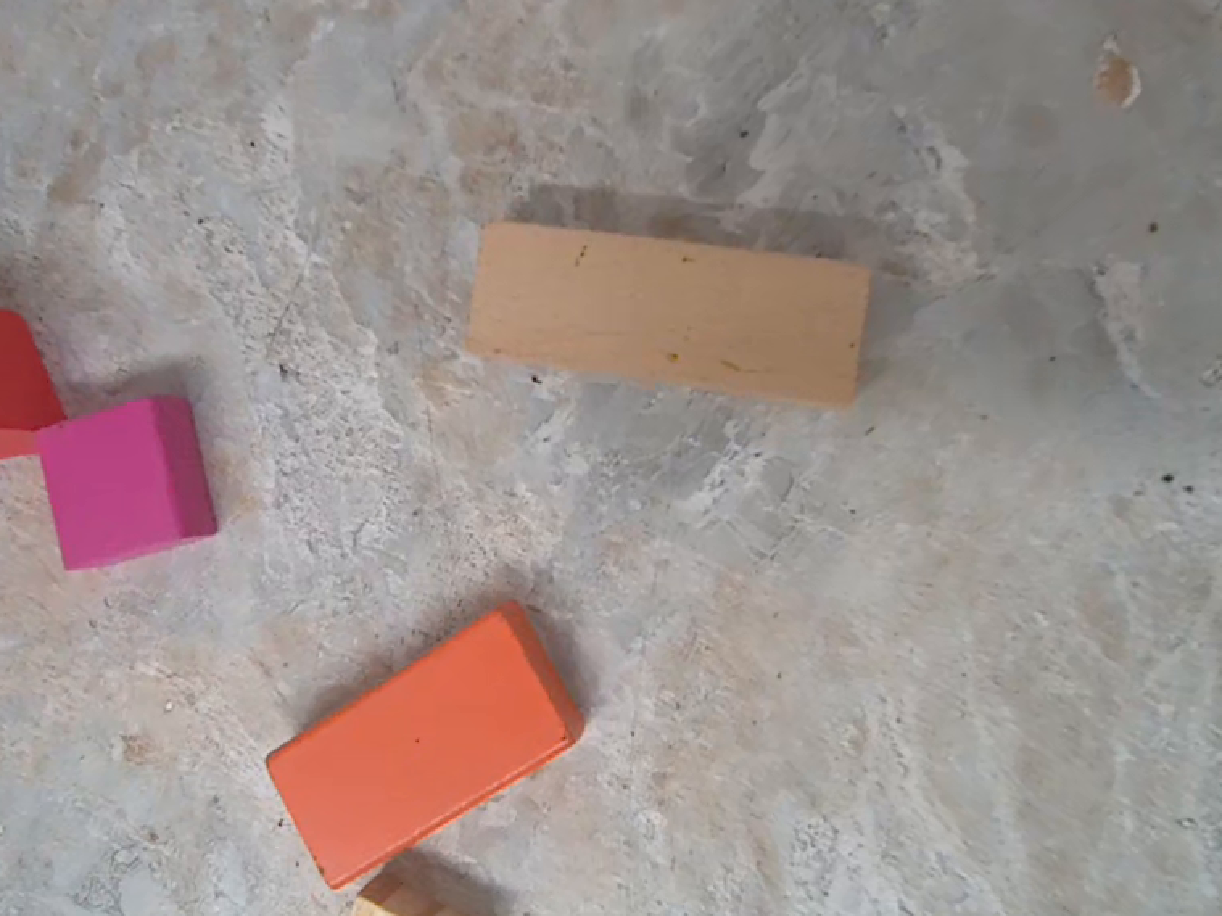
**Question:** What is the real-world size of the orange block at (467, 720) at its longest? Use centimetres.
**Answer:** 6.2 cm

